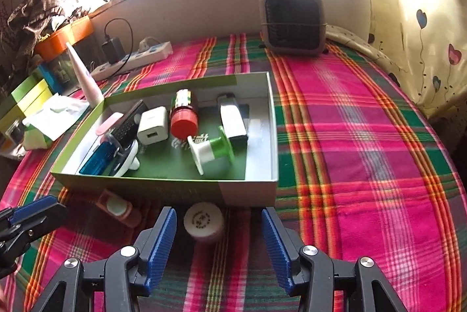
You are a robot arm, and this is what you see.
Horizontal move in the image needed to bring the woven plaid cloth @ (370, 182) to the white round cap @ (204, 218): left.
The side of the image the woven plaid cloth @ (370, 182) must move toward to reach the shallow green-rimmed box @ (255, 190) is the left.
